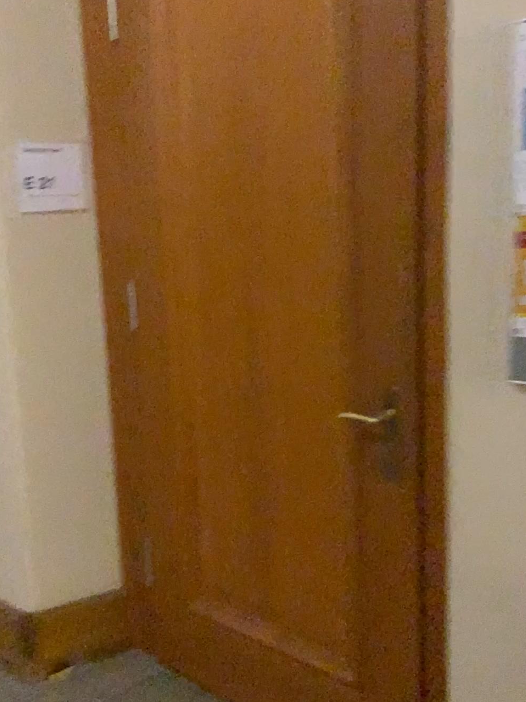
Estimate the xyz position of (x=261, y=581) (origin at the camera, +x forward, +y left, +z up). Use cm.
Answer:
(251, 1, -68)

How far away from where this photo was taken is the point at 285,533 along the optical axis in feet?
7.88

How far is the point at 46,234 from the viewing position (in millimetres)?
2644

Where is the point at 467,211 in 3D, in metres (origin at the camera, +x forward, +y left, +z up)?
(1.50, -0.36, 0.25)

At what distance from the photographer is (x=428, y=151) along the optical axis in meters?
1.88

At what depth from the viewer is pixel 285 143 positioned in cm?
217

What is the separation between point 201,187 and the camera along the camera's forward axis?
240 centimetres

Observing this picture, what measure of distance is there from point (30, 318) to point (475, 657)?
5.53ft

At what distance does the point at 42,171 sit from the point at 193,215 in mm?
533

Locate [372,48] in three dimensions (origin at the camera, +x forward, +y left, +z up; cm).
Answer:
(193, -25, 70)

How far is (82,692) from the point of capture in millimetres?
2688

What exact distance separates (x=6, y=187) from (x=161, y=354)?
0.69 meters

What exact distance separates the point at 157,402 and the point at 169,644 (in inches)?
33.2

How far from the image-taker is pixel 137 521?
113 inches

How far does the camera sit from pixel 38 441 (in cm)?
273

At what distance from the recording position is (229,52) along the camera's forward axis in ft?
7.39

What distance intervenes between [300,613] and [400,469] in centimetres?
61

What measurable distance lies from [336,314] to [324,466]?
416 mm
